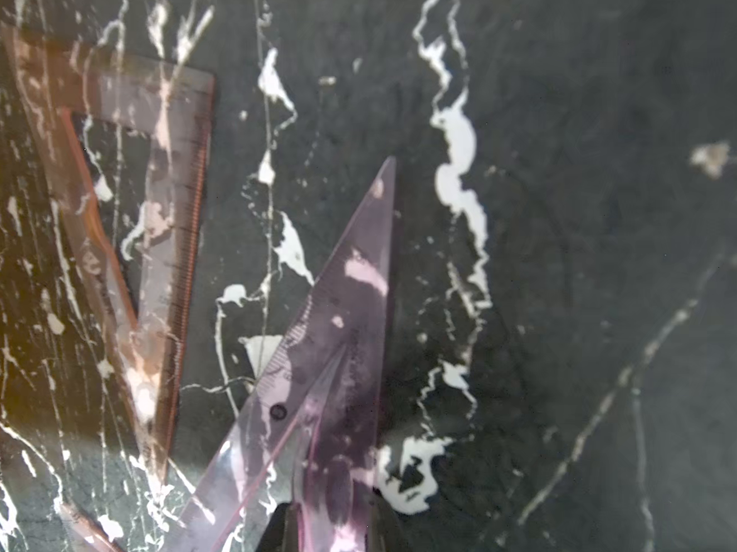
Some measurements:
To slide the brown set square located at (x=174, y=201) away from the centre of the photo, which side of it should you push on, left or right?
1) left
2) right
2
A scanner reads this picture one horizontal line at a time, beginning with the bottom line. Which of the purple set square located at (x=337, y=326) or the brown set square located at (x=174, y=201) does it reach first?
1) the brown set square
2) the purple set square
2
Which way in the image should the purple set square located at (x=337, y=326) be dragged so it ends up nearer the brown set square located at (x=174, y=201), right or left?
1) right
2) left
2
